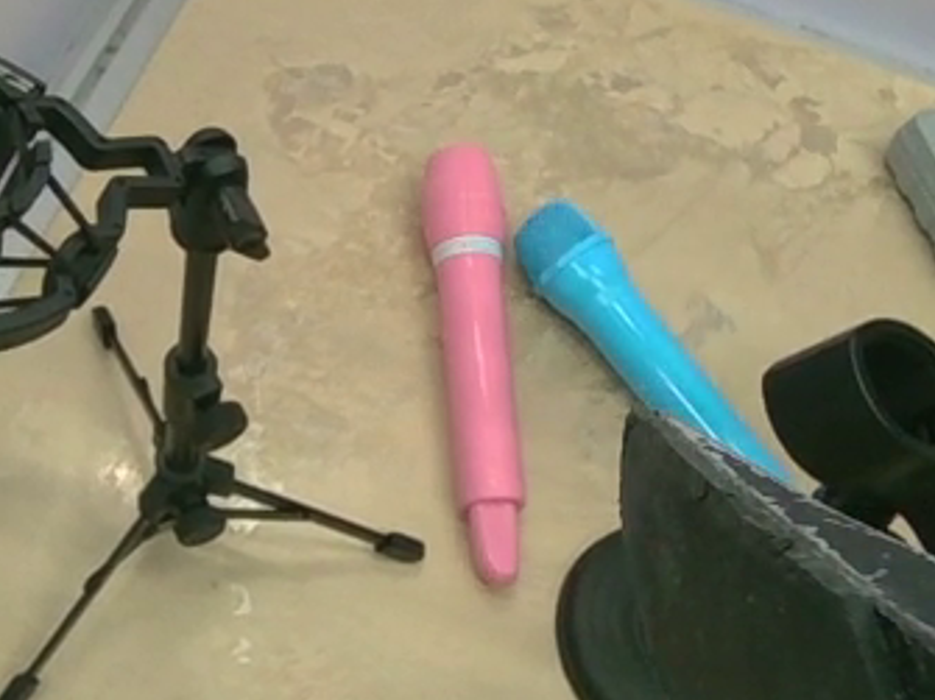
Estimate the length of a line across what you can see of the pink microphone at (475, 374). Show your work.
Physical size ≈ 23.2 cm
Edge pixels: (460, 145), (489, 585)
Apparent size = √((489 − 460)² + (585 − 145)²) = 441 px
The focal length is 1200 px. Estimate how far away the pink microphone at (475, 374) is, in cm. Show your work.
Depth = focal length × physical size / apparent size = 1200 × 23.2 / 441 = 63.1 cm
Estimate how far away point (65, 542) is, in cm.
54.3
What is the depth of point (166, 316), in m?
0.616
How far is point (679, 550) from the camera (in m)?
0.122
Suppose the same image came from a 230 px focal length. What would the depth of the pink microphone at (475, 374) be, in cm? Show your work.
Depth = focal length × physical size / apparent size = 230 × 23.2 / 441 = 12.1 cm
